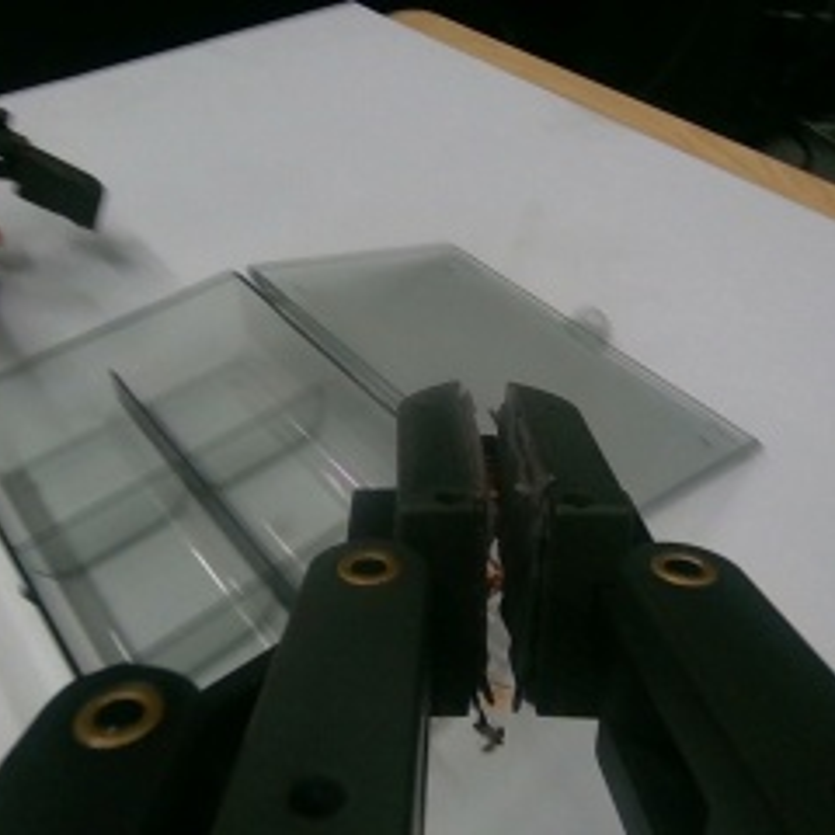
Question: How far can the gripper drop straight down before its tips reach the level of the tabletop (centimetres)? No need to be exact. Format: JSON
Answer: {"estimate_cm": 14}

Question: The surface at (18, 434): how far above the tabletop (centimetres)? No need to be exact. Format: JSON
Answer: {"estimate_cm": 2}

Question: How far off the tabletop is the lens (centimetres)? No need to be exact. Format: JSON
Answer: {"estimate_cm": 23}

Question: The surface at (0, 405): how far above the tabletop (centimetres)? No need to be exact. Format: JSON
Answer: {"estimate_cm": 4}

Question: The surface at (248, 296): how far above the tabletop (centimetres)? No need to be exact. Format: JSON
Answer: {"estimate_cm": 4}

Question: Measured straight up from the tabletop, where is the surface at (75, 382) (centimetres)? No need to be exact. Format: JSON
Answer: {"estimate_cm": 3}

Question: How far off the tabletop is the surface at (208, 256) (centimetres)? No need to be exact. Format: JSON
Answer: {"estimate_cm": 0}

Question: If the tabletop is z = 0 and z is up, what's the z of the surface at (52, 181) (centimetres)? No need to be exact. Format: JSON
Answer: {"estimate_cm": 5}

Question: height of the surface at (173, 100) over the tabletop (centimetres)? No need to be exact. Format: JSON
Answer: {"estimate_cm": 0}

